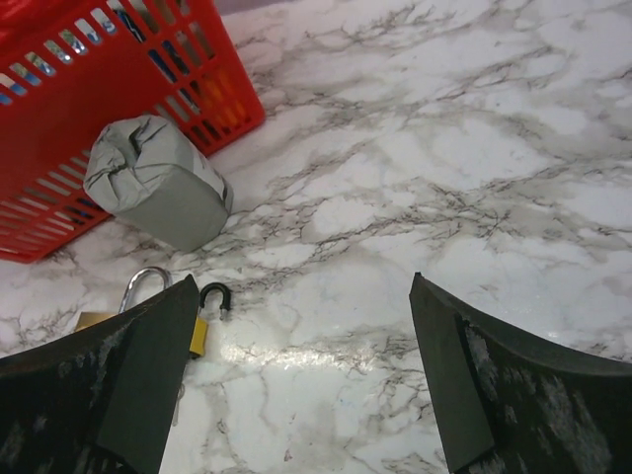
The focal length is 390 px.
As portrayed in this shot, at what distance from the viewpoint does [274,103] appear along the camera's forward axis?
500 millimetres

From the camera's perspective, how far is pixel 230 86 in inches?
16.42

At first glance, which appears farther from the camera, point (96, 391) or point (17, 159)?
point (17, 159)

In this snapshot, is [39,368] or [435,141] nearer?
[39,368]

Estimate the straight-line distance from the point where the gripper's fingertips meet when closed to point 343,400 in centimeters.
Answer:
21.6

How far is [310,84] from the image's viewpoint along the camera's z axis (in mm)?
492

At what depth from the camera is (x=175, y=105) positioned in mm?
406

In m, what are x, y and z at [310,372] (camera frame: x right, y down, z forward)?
(-0.007, 0.119, 0.346)

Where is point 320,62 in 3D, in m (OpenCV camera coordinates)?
(0.002, -0.230, 0.503)

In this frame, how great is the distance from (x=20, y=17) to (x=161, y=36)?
101 millimetres

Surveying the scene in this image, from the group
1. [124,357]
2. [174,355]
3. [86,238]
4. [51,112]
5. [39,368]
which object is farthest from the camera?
[86,238]

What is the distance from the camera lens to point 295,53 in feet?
1.724

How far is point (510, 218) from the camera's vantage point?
34.5 centimetres

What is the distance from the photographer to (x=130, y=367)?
0.097 meters

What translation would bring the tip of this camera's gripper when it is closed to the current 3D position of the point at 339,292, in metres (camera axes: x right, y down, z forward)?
(0.026, 0.031, 0.219)

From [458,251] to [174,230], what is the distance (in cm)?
28.0

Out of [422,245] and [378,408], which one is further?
[422,245]

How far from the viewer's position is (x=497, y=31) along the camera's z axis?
434 millimetres

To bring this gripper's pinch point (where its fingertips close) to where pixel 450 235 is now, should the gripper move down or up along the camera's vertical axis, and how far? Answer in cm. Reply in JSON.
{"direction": "up", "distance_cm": 2.3}

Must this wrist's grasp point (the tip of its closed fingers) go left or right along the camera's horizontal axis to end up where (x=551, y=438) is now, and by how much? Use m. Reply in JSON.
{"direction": "right", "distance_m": 0.044}

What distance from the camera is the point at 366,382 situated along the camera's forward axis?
328 mm

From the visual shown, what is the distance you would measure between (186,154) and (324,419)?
27.0 cm

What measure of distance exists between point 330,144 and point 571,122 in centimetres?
24.0

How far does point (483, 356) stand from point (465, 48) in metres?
0.448

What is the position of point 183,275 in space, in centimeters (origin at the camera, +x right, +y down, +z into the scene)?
(-15.2, 4.0, 43.5)

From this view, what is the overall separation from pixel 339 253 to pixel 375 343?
0.310 ft

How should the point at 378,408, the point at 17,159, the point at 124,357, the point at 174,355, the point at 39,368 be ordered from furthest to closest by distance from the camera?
the point at 17,159 → the point at 378,408 → the point at 174,355 → the point at 124,357 → the point at 39,368
